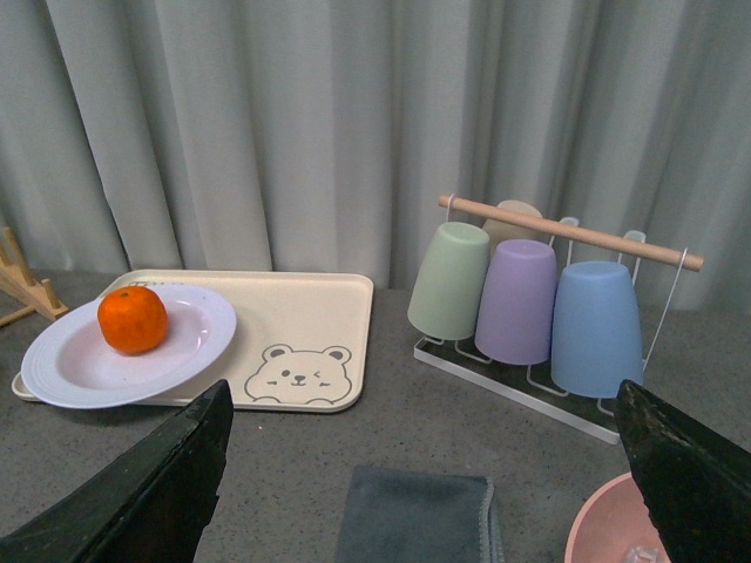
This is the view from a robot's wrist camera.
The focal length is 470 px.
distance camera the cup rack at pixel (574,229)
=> The z-distance from the camera to the cup rack at pixel (574,229) is 44.7 cm.
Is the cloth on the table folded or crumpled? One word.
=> Folded
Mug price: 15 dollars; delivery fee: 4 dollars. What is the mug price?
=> 15 dollars
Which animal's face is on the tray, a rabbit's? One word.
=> Bear
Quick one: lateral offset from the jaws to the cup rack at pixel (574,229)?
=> The left/right displacement of the cup rack at pixel (574,229) relative to the tool tip is 18.1 cm right.
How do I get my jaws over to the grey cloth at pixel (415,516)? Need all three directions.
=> To land the fingertips on the grey cloth at pixel (415,516), translate the gripper 2.3 cm right, 26.7 cm down and 14.9 cm forward.
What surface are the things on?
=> They are on a dark grey, speckled tabletop.
